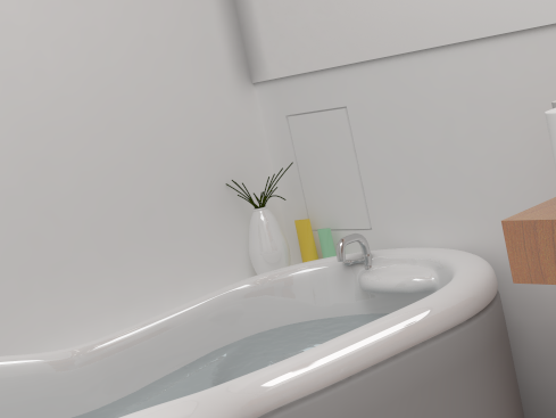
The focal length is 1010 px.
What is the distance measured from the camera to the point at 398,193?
259cm

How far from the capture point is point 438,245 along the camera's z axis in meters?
2.54

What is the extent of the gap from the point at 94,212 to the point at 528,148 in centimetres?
106

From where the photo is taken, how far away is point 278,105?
2.84 metres

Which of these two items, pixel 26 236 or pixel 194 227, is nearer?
pixel 26 236

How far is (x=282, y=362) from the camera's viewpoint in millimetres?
1808

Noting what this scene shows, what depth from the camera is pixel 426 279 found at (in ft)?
7.78

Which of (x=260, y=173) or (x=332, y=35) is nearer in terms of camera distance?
(x=332, y=35)

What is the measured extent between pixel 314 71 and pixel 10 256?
0.93 m

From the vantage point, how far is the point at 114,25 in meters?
2.58

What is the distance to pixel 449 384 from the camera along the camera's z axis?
2.00 metres

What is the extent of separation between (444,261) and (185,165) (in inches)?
30.3

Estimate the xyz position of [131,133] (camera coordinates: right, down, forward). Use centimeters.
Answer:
(-38, -20, 261)

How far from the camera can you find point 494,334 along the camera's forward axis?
2.12 metres

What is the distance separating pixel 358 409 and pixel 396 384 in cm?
10

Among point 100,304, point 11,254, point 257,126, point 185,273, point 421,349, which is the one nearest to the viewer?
point 421,349

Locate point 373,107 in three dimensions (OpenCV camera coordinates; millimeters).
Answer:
(243, -258, 2578)

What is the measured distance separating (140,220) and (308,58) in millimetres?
621

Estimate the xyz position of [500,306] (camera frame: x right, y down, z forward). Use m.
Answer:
(0.48, 0.21, 2.20)

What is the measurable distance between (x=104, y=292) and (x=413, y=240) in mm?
796

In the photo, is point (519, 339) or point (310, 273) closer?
point (519, 339)

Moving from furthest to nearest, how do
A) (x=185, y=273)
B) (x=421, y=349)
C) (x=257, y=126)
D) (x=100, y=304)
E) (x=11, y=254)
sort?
(x=257, y=126) > (x=185, y=273) > (x=100, y=304) > (x=11, y=254) > (x=421, y=349)

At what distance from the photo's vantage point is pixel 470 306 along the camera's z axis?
80.7 inches
